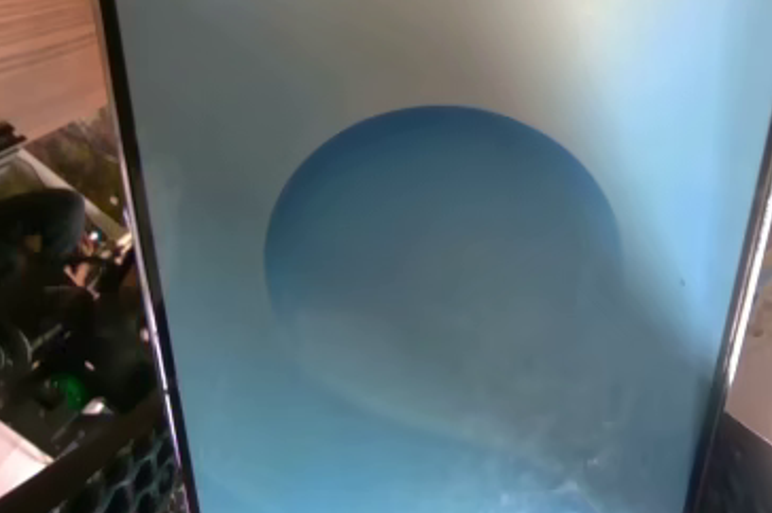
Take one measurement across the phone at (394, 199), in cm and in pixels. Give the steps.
Physical size ≈ 7.0 cm
Edge pixels: (130, 199), (770, 199)
Size in pixels = 770 − 130 = 640 px
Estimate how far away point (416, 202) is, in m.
0.076
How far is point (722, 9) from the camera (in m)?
0.067
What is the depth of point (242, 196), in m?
0.075
